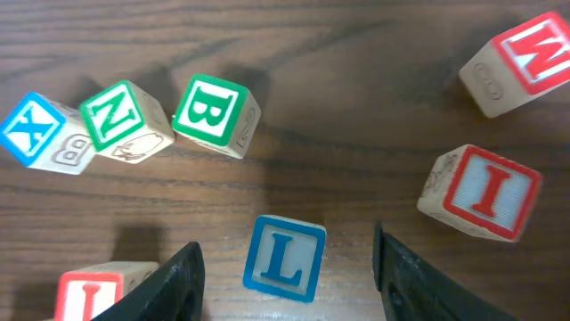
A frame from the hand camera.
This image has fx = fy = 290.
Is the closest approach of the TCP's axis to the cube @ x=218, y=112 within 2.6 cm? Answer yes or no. No.
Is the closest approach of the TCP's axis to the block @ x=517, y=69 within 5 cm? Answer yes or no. No.
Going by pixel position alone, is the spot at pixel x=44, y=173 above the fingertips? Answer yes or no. Yes.
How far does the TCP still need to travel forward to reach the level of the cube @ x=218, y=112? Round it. About 6 cm.
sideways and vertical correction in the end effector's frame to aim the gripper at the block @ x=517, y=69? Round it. Right by 10 cm, up by 6 cm.
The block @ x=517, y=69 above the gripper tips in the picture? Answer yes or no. Yes.
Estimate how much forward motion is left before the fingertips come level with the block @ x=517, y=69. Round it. About 5 cm.
